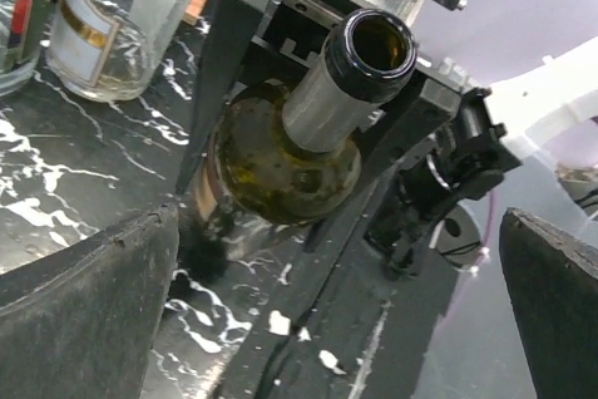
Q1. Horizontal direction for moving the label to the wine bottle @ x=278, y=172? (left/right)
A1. right

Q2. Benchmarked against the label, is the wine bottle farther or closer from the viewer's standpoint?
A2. closer

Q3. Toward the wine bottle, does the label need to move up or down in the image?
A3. down

